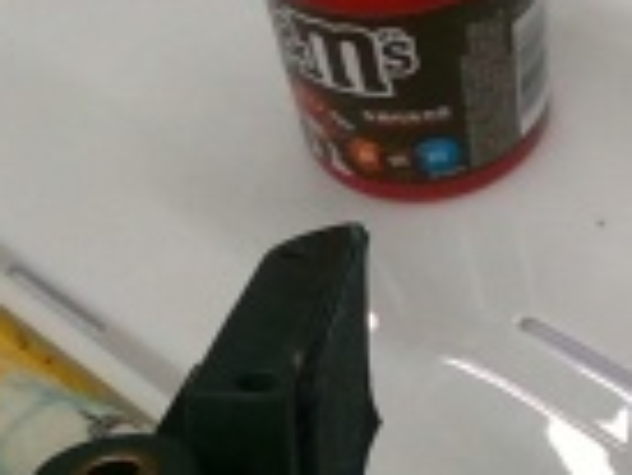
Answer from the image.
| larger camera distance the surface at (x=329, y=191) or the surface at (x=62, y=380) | The surface at (x=329, y=191) |
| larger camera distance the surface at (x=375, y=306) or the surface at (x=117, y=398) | The surface at (x=375, y=306) |
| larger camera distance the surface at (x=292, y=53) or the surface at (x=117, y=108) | The surface at (x=117, y=108) |
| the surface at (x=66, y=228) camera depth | 11 inches |
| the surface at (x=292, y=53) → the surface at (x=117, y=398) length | 3 inches |
